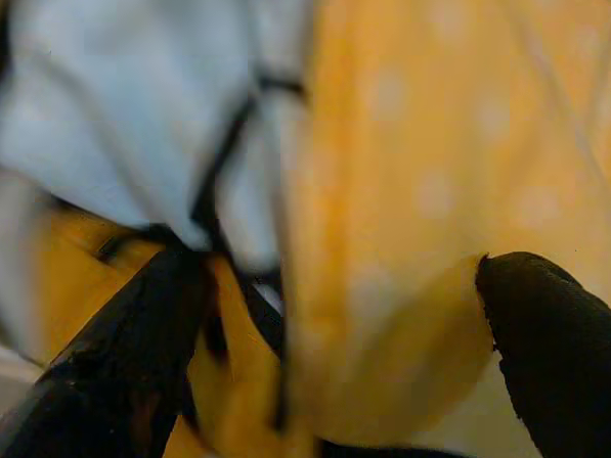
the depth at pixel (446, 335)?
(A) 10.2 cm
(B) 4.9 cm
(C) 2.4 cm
A
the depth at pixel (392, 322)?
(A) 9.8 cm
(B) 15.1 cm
A
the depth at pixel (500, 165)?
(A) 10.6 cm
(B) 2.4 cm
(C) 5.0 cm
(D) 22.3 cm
A
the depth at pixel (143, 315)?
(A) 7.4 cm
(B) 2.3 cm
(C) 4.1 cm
A
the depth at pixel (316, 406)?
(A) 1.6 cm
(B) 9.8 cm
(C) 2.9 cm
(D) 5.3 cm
B
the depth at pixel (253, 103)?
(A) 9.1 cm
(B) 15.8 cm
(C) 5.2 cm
A
